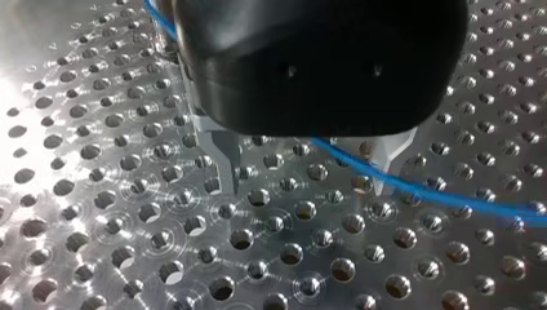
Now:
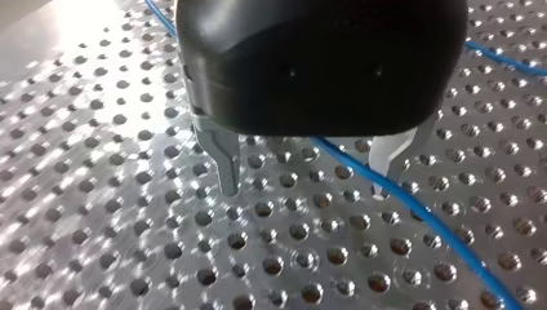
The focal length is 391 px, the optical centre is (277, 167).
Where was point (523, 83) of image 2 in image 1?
[524, 37]
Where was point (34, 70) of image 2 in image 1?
out of view
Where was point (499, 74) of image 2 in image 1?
[501, 33]
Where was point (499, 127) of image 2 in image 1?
[529, 81]
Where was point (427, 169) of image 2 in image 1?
[491, 137]
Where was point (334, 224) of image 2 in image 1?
[434, 217]
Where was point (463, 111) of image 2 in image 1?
[491, 74]
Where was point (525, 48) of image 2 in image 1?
[509, 6]
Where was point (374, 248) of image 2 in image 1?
[487, 231]
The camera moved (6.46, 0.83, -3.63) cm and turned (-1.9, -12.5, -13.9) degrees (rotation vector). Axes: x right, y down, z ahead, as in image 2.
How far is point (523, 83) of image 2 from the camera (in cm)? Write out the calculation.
Match in image 1: (524, 37)
Lens distortion: small
Corrected for the turn = (524, 37) rotated by (1.9, 12.5, 13.9) degrees = (702, 83)
Disparity in x = 702 - 523 = 179 px
Pixels from centre = 702 - 277 = 425 px
Depth = (focal length * move right - pixels from centre * move ahead) / disparity = (391 * 6.46 - 425 * (-3.63)) / 179 = (2525.86 - (-1542.75)) / 179 = 4068.61 / 179 = 22.7 cm
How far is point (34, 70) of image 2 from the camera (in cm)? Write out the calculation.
Match in image 1: out of view, so can't triangulate
Depth by eye ≈ 24.8 cm
